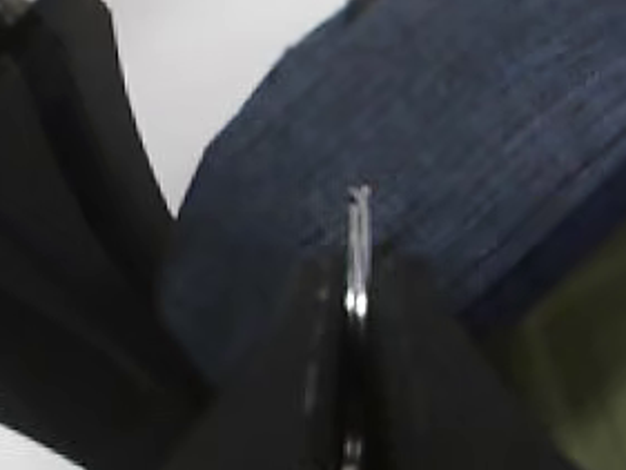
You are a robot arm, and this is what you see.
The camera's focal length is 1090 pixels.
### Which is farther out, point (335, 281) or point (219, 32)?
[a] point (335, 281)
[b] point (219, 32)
[b]

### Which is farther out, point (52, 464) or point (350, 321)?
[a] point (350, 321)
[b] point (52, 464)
[b]

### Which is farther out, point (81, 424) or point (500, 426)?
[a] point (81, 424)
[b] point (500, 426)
[a]

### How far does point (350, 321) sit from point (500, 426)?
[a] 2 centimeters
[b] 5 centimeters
[a]

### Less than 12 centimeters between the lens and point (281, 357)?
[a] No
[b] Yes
[b]

